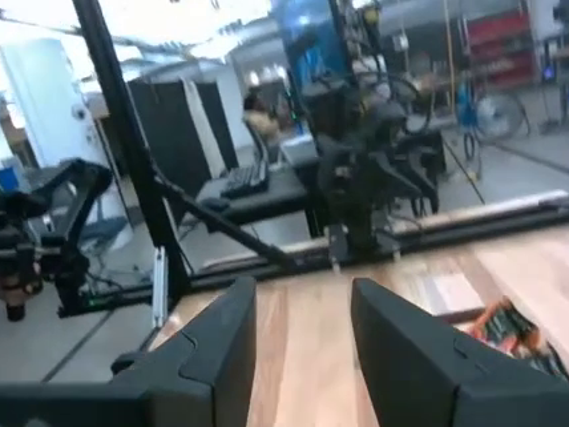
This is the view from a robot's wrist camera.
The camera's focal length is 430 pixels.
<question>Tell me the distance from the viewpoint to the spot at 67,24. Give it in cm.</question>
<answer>424</answer>
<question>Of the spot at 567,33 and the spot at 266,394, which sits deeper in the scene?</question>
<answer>spot at 567,33</answer>
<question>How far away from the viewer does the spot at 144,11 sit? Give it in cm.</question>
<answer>445</answer>
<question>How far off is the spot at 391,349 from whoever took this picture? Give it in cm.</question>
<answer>8</answer>
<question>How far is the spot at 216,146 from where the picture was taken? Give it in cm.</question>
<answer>470</answer>
